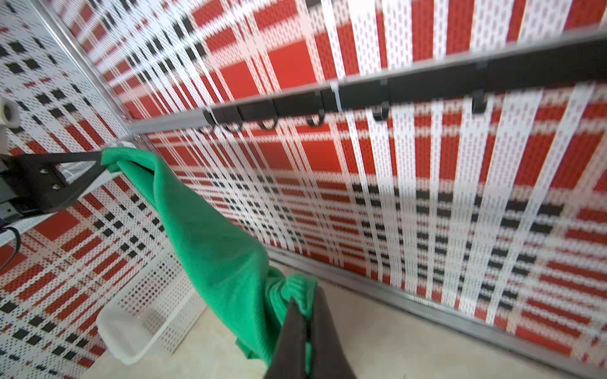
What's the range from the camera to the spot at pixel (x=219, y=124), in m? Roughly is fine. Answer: The distance between the lens and the spot at pixel (x=219, y=124) is 0.41 m.
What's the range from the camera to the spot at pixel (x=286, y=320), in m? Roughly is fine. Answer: The distance between the lens and the spot at pixel (x=286, y=320) is 0.07 m.
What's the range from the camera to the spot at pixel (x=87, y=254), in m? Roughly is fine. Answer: The distance between the lens and the spot at pixel (x=87, y=254) is 0.63 m.
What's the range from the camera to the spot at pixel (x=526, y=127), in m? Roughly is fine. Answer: The distance between the lens and the spot at pixel (x=526, y=127) is 0.22 m.
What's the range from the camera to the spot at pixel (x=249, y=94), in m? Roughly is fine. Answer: The distance between the lens and the spot at pixel (x=249, y=94) is 0.37 m.
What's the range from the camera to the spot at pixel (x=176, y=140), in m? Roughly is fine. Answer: The distance between the lens and the spot at pixel (x=176, y=140) is 0.62 m.
